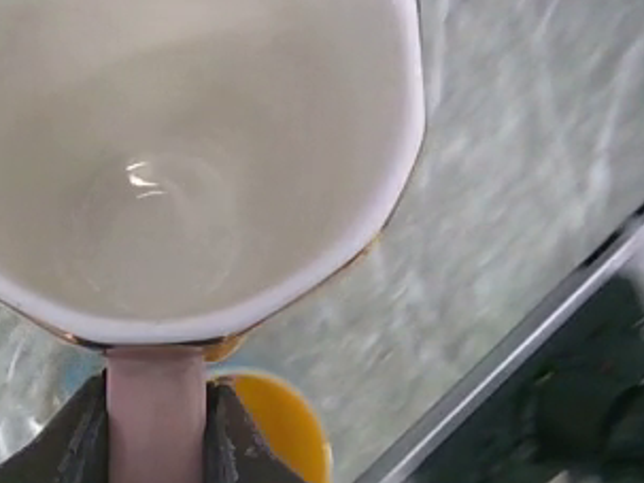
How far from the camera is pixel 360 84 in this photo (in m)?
0.139

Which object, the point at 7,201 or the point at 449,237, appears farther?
the point at 449,237

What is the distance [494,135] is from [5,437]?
315mm

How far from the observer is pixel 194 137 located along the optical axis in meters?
0.164

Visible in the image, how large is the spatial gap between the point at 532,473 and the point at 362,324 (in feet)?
0.500

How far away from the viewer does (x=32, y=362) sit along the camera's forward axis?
36.5 centimetres

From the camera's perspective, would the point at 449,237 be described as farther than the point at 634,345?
No

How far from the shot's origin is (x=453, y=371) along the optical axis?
0.493m

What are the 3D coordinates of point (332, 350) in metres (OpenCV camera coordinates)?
(0.005, 0.058, 0.449)

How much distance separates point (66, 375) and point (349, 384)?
0.516 feet

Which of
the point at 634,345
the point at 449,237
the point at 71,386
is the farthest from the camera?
the point at 634,345

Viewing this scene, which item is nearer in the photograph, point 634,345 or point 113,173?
point 113,173

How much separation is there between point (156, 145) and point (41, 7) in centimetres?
3.7

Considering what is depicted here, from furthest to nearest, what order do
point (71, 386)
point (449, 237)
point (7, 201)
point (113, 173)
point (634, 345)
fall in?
point (634, 345)
point (449, 237)
point (71, 386)
point (113, 173)
point (7, 201)

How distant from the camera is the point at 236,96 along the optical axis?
0.516 feet

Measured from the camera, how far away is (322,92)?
146 mm

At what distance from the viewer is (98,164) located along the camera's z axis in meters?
0.162

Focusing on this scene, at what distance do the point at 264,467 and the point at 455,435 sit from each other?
408 millimetres

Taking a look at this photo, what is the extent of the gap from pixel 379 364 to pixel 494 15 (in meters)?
0.206

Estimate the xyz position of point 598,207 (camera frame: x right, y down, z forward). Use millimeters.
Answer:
(168, -20, 545)

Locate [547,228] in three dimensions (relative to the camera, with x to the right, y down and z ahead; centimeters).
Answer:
(13.3, -0.7, 52.4)

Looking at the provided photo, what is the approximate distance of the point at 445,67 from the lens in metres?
0.478

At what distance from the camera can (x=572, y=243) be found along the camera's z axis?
21.11 inches
